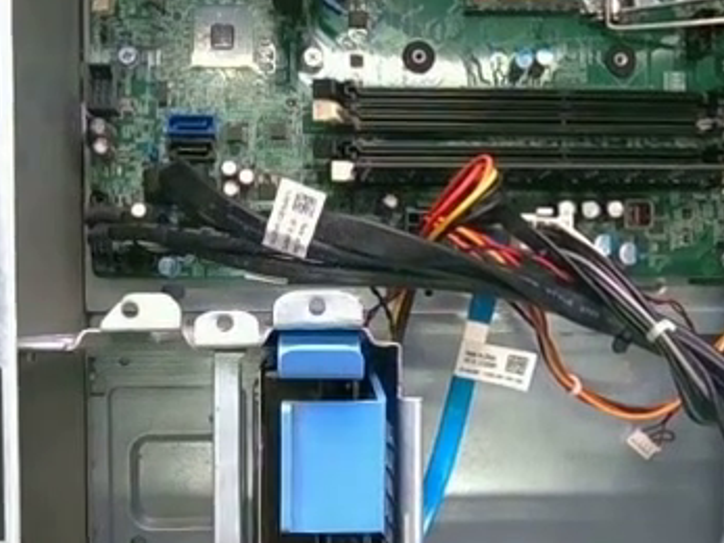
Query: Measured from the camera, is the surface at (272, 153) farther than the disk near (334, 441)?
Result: yep
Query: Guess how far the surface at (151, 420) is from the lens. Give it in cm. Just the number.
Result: 30.6
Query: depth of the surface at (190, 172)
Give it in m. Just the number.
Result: 0.245
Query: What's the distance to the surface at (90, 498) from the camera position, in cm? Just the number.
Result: 30.1
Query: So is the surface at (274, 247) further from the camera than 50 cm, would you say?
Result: nope
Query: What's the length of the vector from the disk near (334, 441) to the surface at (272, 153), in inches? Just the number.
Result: 6.4
